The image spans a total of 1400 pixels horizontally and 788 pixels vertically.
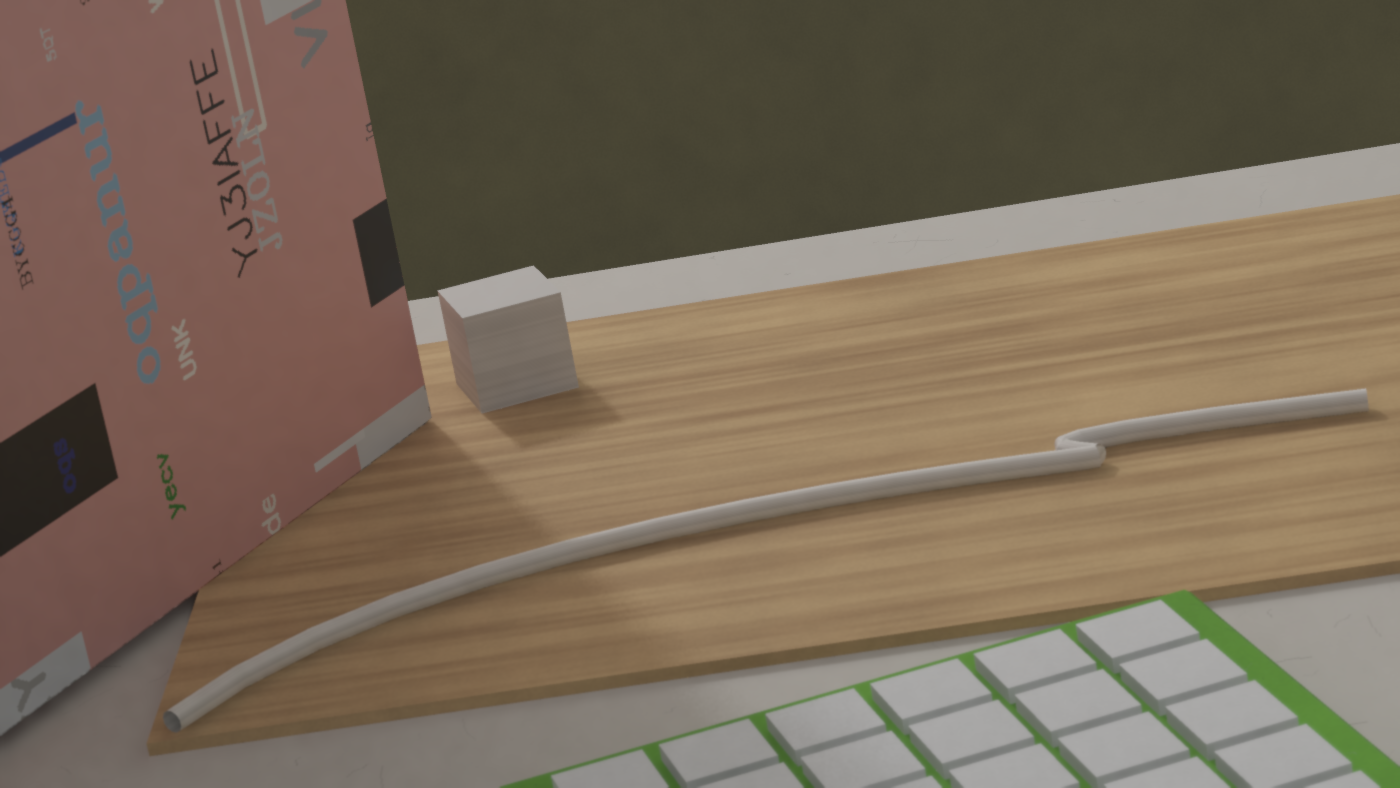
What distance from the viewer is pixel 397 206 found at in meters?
1.258

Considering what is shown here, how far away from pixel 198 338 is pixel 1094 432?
18.3 cm

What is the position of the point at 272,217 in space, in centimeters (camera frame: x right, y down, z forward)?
(-8.9, -3.7, 76.0)

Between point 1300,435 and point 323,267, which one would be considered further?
point 323,267

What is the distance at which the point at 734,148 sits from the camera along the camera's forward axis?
1251 millimetres

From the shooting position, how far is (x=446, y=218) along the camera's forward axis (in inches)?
49.57

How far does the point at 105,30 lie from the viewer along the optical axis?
711 mm

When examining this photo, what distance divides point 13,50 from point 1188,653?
0.251 metres

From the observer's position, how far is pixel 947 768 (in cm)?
58.6

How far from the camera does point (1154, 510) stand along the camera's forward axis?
0.701m

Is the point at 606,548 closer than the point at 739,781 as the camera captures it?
No

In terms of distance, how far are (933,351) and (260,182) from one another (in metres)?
0.154

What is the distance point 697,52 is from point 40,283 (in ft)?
1.851

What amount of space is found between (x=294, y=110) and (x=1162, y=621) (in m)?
0.240

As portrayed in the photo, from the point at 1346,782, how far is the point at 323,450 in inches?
11.38

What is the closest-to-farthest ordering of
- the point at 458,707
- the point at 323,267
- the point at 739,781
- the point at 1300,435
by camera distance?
the point at 739,781
the point at 458,707
the point at 1300,435
the point at 323,267

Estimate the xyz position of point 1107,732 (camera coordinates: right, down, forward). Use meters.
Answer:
(0.066, 0.055, 0.586)

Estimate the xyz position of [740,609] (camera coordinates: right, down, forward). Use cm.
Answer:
(0.8, 4.1, 69.0)

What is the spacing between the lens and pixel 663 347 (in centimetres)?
83.4

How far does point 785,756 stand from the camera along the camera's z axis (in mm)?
604

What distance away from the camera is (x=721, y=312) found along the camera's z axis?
0.849 metres

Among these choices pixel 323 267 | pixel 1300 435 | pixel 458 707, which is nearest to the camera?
pixel 458 707

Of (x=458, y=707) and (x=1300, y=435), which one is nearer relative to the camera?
(x=458, y=707)
